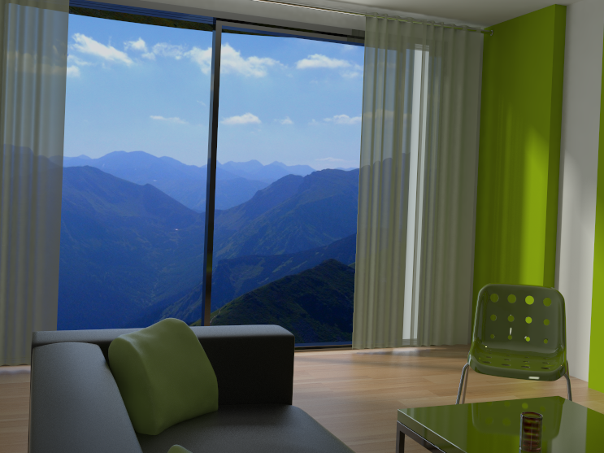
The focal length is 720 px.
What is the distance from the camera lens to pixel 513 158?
5504 mm

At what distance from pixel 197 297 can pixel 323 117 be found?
3.48 metres

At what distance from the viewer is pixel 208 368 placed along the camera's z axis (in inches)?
107

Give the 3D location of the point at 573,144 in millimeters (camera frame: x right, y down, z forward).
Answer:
(1923, -581, 5019)

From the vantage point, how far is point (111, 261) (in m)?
11.1

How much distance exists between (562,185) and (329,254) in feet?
21.9

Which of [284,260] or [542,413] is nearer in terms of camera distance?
[542,413]

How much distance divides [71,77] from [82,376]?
9.25 meters

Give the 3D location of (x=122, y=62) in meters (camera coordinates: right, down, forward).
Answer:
(-2.71, -2.48, 10.92)

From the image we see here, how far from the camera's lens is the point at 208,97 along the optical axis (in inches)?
447

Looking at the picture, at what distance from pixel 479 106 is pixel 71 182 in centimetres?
686

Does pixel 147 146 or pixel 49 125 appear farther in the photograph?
pixel 147 146

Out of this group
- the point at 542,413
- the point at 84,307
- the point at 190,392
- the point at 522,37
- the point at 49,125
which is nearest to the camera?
the point at 190,392

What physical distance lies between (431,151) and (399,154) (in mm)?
296

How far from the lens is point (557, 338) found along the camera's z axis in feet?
12.2

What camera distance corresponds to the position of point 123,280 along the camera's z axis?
11.1 m

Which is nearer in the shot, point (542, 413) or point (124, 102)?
point (542, 413)

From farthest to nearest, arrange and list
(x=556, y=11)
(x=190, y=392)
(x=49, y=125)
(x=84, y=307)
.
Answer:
1. (x=84, y=307)
2. (x=556, y=11)
3. (x=49, y=125)
4. (x=190, y=392)

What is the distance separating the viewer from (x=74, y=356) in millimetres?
2458

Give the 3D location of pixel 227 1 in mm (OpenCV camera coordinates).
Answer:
(-539, -1623, 5162)

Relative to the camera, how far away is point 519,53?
545 cm

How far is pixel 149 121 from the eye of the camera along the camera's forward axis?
36.5ft

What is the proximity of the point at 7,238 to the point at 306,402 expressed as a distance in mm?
2173
